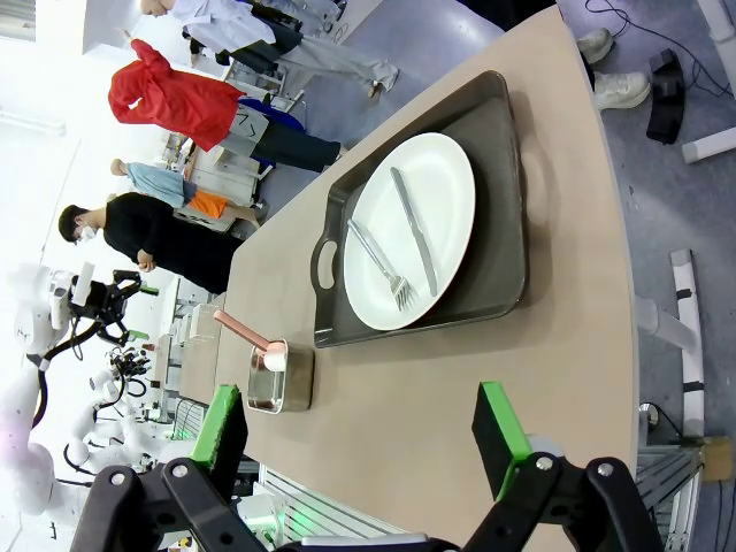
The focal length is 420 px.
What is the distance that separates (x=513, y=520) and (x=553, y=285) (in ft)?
0.994

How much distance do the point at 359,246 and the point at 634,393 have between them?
16.62 inches

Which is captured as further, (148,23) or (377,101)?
(148,23)

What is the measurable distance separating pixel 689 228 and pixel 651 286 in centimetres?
21.4

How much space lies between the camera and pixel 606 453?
26.6 cm

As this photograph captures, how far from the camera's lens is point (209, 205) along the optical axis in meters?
4.405

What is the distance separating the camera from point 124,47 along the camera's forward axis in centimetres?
384.2

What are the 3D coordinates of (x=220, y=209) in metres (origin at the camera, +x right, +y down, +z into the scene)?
(-1.682, -0.825, 4.469)

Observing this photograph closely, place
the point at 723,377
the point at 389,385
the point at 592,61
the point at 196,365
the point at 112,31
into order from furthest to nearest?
the point at 112,31
the point at 196,365
the point at 592,61
the point at 723,377
the point at 389,385

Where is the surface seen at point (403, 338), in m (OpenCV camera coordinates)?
(0.042, 0.068, 0.508)

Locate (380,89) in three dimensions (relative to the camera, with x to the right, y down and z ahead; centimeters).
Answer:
(7.3, -130.8, 261.3)

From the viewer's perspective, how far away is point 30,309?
23.57 inches

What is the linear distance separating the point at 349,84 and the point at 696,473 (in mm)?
3339

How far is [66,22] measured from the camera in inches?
110.53

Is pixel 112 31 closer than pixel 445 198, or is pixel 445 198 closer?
pixel 445 198

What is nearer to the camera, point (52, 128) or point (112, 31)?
point (112, 31)

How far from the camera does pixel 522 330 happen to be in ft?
1.199

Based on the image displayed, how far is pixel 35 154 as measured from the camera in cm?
391.2

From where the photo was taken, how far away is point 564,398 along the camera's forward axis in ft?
1.025

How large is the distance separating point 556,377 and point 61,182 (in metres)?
5.780

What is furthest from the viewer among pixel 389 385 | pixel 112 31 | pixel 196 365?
pixel 112 31

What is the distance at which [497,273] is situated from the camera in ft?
1.315

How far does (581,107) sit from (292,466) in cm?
68.3
